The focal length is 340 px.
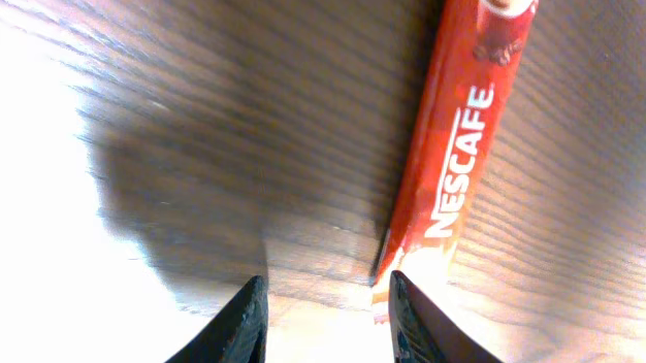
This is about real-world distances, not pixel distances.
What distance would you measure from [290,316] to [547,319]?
0.157 meters

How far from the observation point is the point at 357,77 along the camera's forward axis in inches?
3.42

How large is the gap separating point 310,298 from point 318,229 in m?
0.026

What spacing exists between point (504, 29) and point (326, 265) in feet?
0.271

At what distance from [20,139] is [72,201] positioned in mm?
15

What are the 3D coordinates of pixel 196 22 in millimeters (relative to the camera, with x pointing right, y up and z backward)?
(-26, 33, -68)

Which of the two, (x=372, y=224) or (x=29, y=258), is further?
(x=372, y=224)

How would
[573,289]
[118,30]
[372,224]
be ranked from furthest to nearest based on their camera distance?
[573,289]
[372,224]
[118,30]

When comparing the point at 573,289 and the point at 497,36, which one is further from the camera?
the point at 573,289

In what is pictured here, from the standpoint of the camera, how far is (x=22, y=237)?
0.070m

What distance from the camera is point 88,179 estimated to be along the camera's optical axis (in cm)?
7.1

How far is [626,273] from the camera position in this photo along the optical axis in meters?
0.204

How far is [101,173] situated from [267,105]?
0.039 metres

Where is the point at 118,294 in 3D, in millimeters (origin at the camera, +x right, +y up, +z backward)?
(-51, -28, -83)

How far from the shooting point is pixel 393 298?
89 mm

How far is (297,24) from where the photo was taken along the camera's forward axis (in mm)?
76

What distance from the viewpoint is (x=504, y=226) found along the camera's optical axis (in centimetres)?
13.6

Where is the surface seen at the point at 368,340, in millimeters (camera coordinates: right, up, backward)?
(18, -62, -129)

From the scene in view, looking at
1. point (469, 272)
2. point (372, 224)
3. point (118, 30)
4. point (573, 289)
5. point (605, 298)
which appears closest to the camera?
point (118, 30)

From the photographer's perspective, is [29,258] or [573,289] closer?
[29,258]

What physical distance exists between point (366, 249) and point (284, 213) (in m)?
0.033

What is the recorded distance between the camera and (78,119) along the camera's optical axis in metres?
0.066

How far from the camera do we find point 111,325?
0.085 meters
